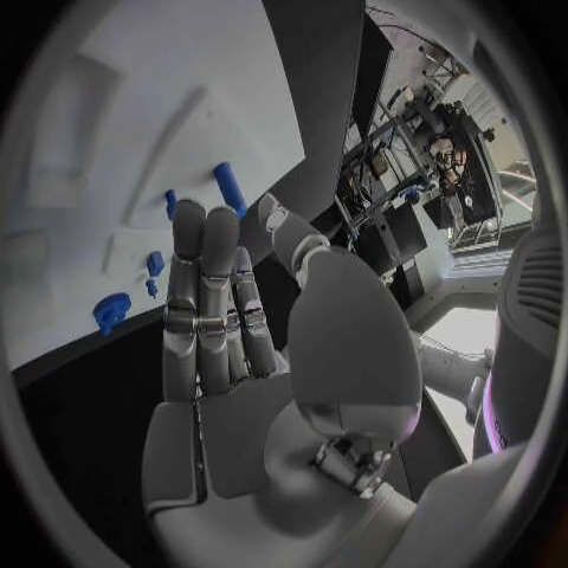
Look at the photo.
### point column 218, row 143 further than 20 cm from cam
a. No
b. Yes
a

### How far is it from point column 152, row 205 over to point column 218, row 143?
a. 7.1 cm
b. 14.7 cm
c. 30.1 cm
a

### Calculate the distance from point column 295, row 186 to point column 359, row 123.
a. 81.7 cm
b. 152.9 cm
a

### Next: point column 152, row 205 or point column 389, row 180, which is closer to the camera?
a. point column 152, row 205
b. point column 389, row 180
a

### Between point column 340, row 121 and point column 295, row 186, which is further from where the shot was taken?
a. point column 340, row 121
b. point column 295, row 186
b

